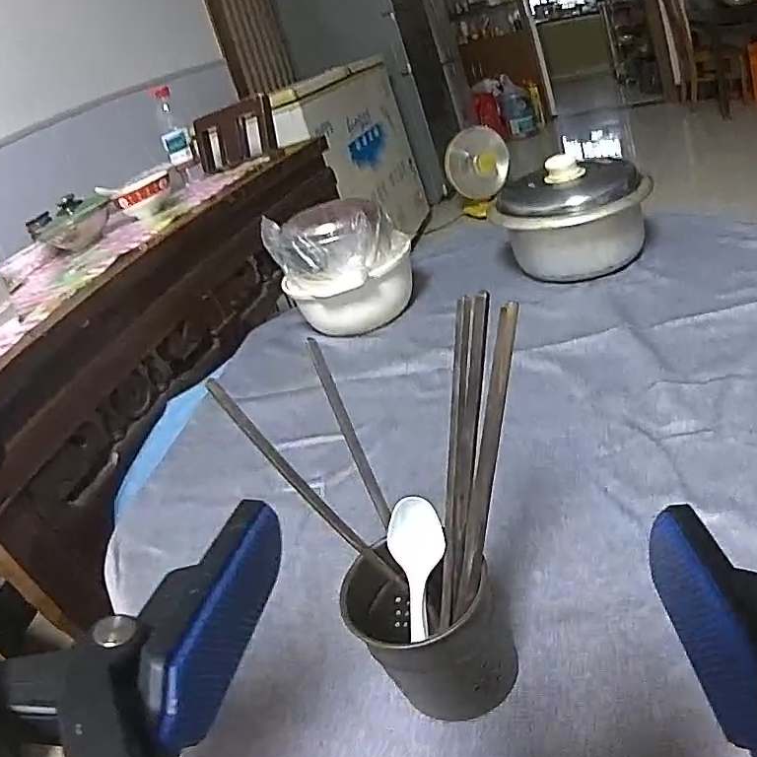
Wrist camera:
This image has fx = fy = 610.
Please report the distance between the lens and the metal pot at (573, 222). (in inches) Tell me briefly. The metal pot at (573, 222) is at a depth of 27.3 in.
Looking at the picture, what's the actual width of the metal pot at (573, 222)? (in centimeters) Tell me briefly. Side to side, the width of the metal pot at (573, 222) is about 19.6 cm.
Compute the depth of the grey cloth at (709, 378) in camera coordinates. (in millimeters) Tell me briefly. Along the camera's viewing axis, the grey cloth at (709, 378) is 526 mm out.
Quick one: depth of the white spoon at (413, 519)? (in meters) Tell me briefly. The white spoon at (413, 519) has a depth from the camera of 0.312 m.
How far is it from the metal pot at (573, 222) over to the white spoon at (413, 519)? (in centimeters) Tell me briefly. Going straight from the metal pot at (573, 222) to the white spoon at (413, 519) covers 47.6 cm.
